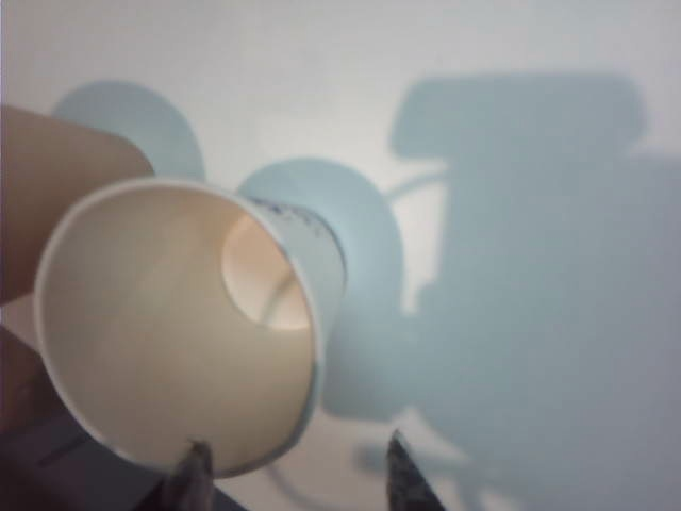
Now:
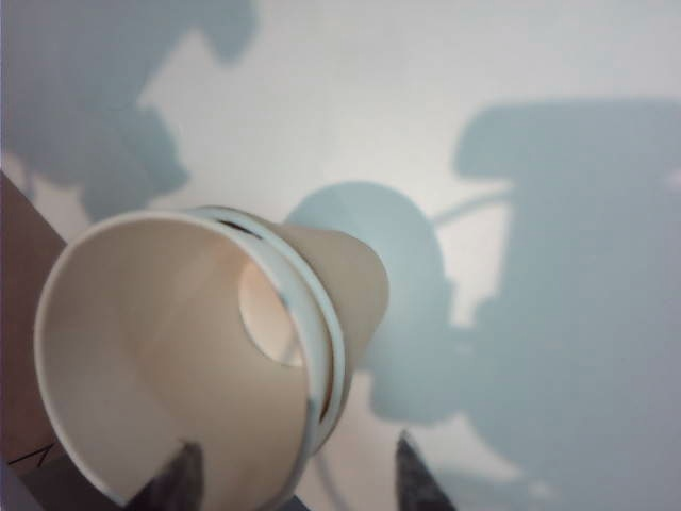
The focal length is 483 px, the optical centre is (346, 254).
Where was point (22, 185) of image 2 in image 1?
out of view
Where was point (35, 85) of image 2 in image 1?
out of view
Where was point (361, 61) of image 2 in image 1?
out of view
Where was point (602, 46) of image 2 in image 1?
out of view
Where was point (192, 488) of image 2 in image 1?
on the gripper
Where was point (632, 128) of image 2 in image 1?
out of view
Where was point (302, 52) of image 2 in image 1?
out of view
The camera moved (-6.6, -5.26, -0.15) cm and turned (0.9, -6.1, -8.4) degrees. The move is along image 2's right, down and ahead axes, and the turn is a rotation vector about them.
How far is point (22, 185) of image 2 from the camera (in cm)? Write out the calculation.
Match in image 1: out of view, so can't triangulate
Depth ~ 27.2 cm
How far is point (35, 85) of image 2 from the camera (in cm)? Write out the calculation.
Match in image 1: out of view, so can't triangulate
Depth ~ 26.2 cm
